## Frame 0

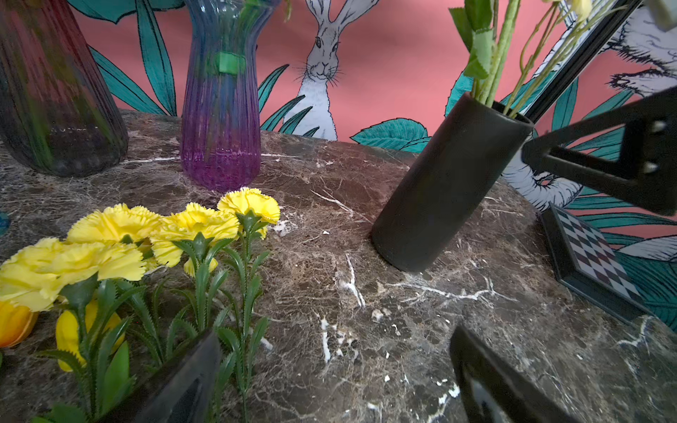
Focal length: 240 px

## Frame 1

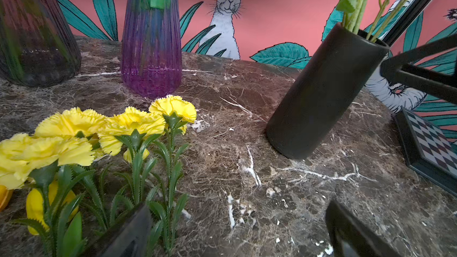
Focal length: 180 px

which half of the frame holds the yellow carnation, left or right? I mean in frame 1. left
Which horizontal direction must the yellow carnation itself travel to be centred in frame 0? right
